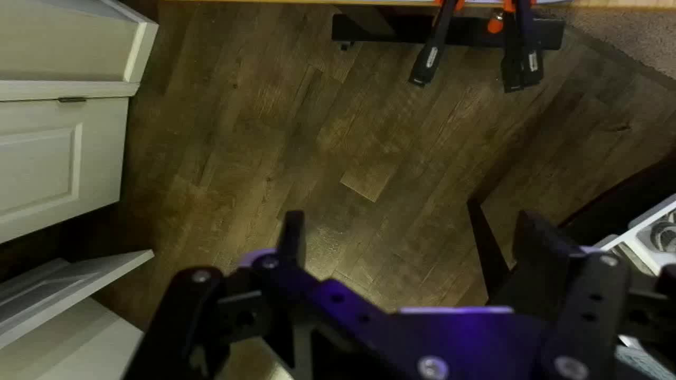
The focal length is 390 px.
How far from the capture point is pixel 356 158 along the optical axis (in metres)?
1.239

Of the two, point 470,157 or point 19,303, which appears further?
point 19,303

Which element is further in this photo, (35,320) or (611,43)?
(35,320)

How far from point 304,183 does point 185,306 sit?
1216 mm

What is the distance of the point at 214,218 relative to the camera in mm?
1440

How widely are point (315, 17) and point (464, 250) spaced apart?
33.70 inches

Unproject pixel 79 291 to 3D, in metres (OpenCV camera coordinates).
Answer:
(-0.907, 0.351, 1.347)

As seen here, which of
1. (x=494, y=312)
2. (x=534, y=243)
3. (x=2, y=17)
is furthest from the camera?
(x=2, y=17)

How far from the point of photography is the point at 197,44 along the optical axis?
1.296 metres

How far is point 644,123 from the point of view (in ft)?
3.335

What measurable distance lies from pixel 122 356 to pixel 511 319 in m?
1.900

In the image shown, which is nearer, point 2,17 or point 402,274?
point 2,17

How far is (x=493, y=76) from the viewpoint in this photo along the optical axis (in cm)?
108.3

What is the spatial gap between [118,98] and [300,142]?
2.209ft

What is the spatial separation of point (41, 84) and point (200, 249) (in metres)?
0.730

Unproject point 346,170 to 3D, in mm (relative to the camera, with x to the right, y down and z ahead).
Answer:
(17, -67, 1258)

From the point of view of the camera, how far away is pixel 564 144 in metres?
1.074

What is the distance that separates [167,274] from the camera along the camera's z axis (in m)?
1.569

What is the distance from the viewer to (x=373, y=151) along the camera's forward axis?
1220 mm

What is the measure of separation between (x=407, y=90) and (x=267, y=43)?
18.63 inches

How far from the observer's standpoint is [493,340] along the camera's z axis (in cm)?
8.8

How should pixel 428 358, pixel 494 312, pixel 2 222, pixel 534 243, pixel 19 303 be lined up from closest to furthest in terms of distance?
pixel 428 358, pixel 494 312, pixel 534 243, pixel 2 222, pixel 19 303

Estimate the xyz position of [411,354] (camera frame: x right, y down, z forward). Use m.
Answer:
(0.013, 0.031, 0.074)
